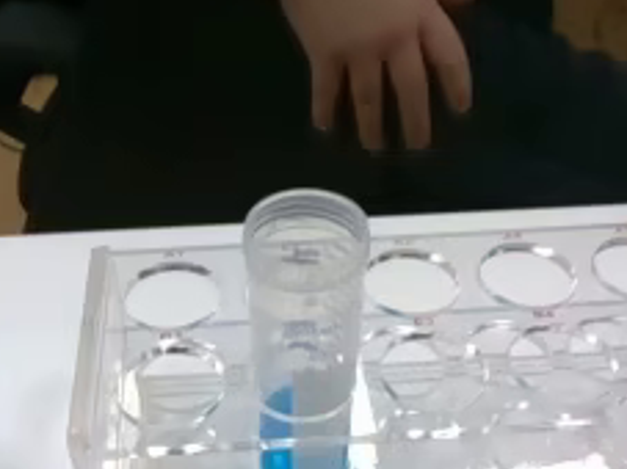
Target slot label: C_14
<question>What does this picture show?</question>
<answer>A clear plastic tube stands in a transparent rack with round holes, with a person's hand visible behind it.</answer>
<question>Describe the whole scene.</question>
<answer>A transparent rack with rows of round holes sits on a light surface, holding one clear, open-topped tube. Behind it, a person in dark clothing is partly visible, with one hand hanging down near the top of the picture. Something blue can be seen through the lower part of the rack.</answer>
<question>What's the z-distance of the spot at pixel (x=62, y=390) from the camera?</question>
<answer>323 millimetres</answer>
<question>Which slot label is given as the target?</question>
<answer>The target slot label is C_14.</answer>
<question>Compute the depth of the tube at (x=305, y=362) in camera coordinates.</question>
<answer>225 millimetres</answer>
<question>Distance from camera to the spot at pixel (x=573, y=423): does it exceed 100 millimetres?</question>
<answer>yes</answer>
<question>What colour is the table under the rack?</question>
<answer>White</answer>
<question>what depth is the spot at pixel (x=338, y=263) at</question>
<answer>210 millimetres</answer>
